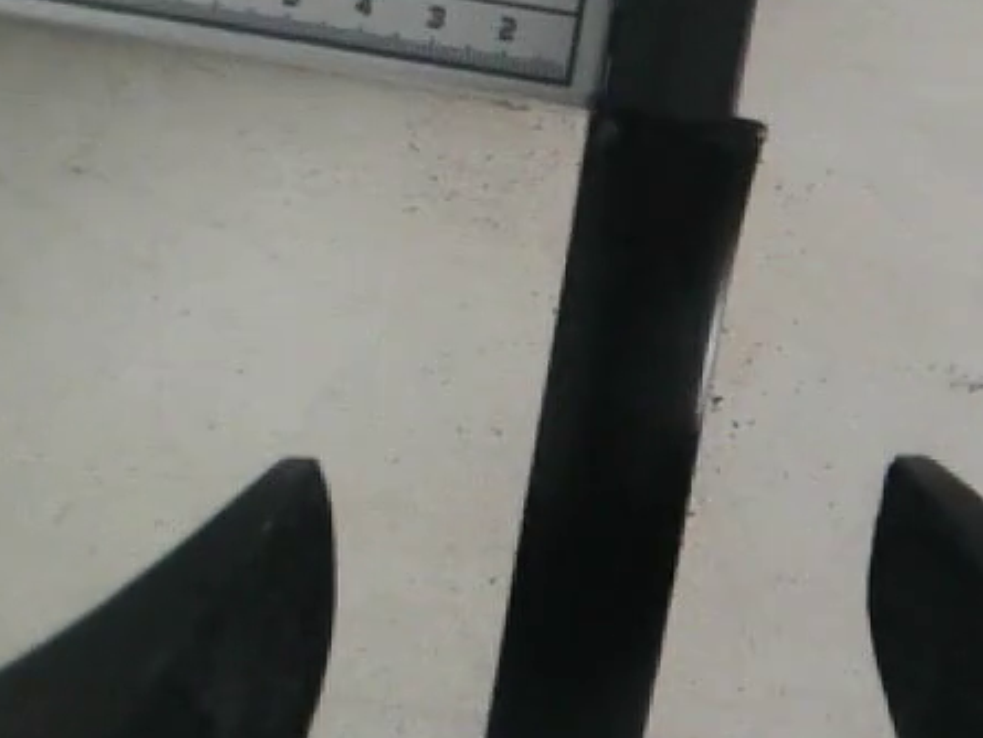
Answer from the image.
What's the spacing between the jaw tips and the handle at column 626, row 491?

The handle at column 626, row 491 is 2.2 cm away.

